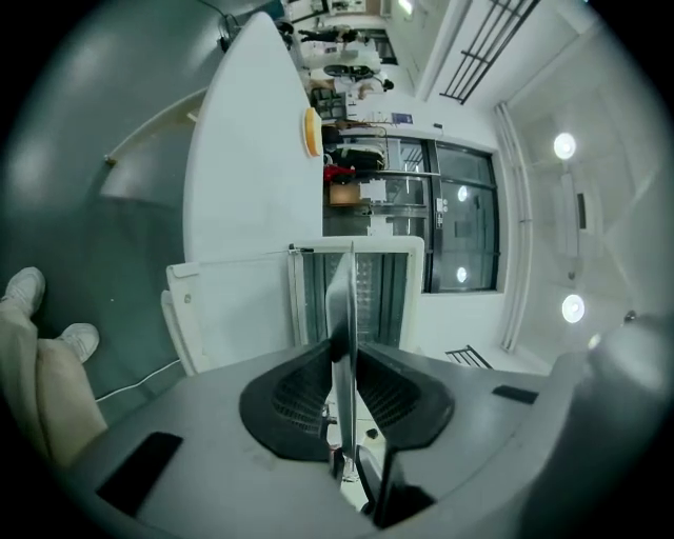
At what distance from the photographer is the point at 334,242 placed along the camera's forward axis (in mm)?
284

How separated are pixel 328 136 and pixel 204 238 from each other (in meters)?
3.556

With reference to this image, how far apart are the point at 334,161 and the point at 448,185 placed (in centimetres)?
246.3

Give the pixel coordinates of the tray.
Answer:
[342, 306]

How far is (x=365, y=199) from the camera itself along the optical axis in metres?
3.031

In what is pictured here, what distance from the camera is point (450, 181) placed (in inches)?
111.16

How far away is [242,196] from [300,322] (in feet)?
0.829

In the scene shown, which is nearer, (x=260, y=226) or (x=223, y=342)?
(x=223, y=342)

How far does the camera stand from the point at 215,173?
120 mm

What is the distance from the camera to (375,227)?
10.154 ft

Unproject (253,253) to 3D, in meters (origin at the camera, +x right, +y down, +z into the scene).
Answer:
(-0.117, -0.021, 0.198)

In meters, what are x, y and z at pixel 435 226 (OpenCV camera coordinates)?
(1.958, -0.871, 2.945)

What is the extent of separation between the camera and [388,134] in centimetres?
264.4

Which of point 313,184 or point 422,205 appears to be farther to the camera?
point 422,205

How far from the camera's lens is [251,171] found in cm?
17.6

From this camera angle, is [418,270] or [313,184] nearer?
[418,270]

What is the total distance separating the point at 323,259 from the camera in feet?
1.083

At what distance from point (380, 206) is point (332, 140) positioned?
1660mm
